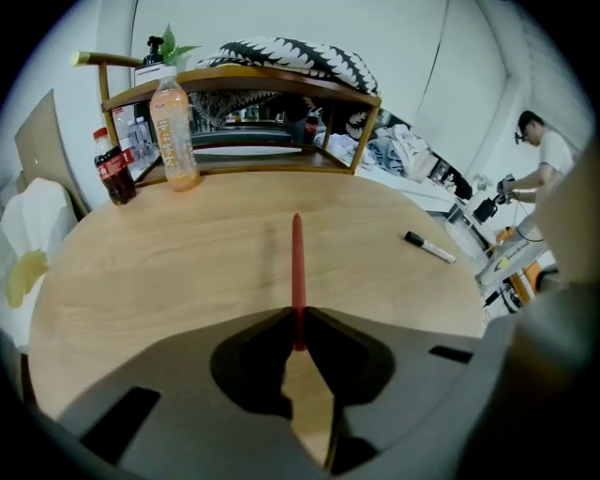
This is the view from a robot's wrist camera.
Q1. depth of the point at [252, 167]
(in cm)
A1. 31.1 cm

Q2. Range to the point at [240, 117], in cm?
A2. 104.5 cm

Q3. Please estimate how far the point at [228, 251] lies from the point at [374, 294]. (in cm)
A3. 18.6 cm

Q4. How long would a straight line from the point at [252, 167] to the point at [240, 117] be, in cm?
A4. 132.4 cm

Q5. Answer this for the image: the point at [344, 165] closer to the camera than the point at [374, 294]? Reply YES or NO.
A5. NO

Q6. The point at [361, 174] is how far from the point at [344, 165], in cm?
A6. 39.9 cm

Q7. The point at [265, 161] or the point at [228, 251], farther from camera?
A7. the point at [265, 161]

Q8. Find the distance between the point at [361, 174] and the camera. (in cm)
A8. 75.8 cm

